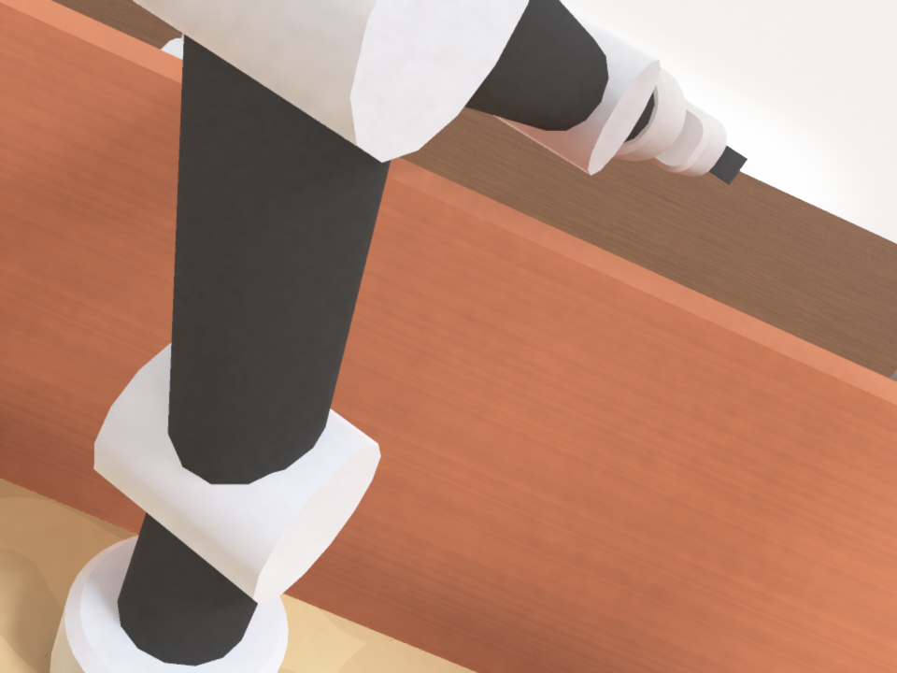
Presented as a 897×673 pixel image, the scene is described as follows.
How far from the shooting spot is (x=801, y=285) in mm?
3466

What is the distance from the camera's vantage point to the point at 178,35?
3.038m

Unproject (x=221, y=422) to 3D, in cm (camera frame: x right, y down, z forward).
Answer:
(-5.6, 2.1, 23.8)

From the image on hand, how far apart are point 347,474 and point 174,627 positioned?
0.078m

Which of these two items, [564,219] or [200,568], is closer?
[200,568]

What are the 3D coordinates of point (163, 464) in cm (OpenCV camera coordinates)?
(-7.8, 3.5, 26.4)

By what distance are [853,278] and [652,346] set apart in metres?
3.747

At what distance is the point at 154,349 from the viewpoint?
385mm

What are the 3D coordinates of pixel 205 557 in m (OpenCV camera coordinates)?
(-0.068, 0.062, 0.269)

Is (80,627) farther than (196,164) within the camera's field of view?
Yes

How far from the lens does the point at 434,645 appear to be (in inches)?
17.58

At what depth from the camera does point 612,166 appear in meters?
3.693

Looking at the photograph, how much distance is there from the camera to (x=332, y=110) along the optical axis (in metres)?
0.152

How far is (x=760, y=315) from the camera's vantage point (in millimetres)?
3087

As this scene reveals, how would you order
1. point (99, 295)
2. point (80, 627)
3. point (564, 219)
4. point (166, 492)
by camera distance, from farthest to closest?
point (564, 219), point (99, 295), point (80, 627), point (166, 492)

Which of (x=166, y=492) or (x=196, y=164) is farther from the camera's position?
(x=166, y=492)

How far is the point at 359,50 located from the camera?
0.458 feet

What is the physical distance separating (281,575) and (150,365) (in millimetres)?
70

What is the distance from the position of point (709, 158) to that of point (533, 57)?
322mm

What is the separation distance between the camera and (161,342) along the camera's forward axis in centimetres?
38.3

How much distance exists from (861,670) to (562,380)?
0.193 m

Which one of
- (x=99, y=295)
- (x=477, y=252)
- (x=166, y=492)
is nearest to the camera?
(x=166, y=492)

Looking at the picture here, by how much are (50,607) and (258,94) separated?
25.0 centimetres
